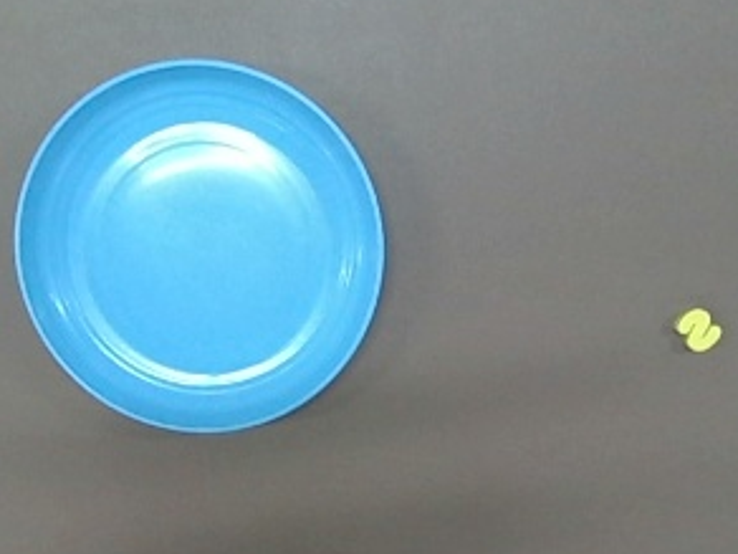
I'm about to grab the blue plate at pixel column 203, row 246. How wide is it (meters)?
0.199 meters
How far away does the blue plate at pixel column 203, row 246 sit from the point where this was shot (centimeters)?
54.3 centimeters
